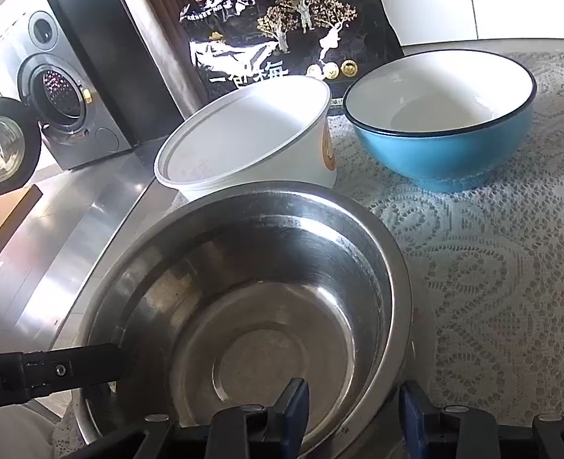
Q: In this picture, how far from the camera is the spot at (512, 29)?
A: Approximately 133.5 centimetres.
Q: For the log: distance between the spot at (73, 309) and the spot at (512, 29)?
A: About 179.4 centimetres apart.
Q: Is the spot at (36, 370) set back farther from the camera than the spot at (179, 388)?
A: No
